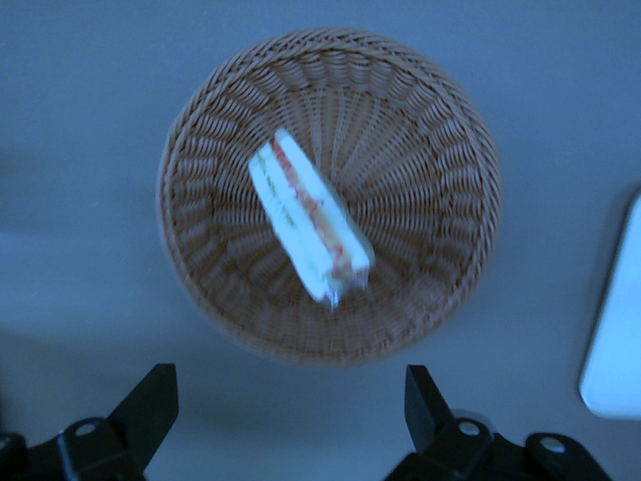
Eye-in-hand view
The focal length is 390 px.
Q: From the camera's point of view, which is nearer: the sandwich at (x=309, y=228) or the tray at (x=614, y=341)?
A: The sandwich.
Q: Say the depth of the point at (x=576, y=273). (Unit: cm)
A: 39.8 cm.
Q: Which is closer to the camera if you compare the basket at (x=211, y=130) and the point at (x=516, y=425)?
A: The basket at (x=211, y=130).
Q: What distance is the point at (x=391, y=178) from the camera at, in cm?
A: 35.8 cm.
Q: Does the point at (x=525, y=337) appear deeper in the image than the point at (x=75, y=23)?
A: Yes.
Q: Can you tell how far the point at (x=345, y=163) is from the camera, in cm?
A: 35.3 cm.
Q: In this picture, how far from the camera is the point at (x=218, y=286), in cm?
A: 37.3 cm.
